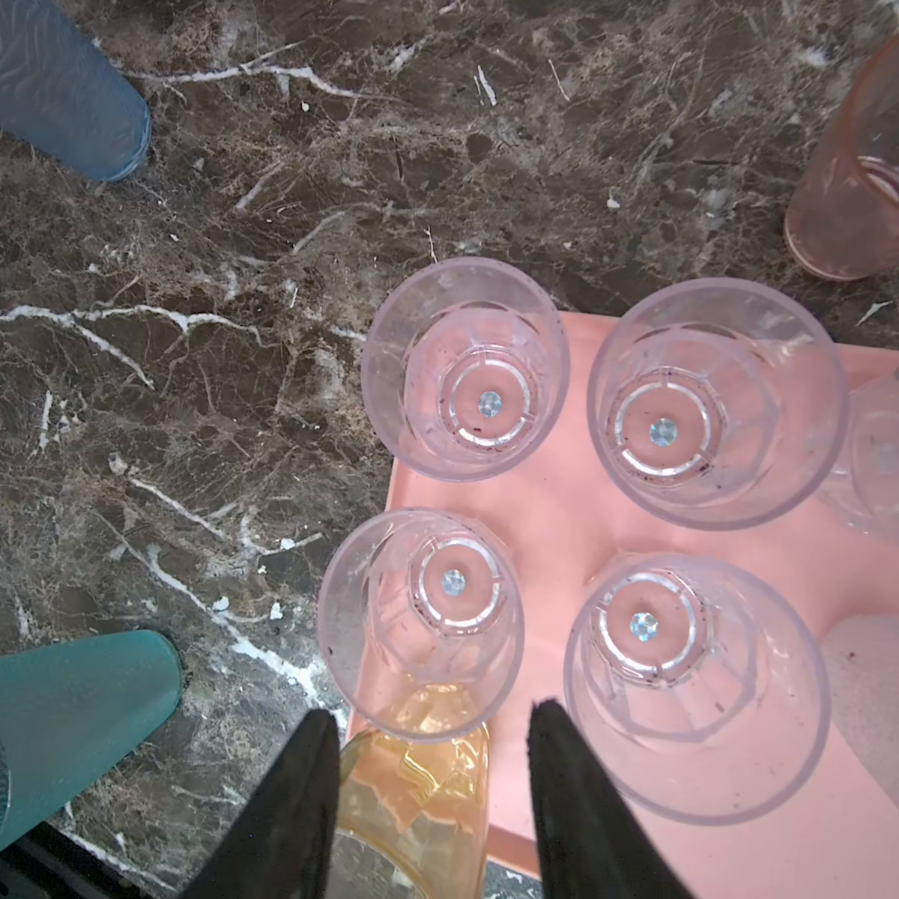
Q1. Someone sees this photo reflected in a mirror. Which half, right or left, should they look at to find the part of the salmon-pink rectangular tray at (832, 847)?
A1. left

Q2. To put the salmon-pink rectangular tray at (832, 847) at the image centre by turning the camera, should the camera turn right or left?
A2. right

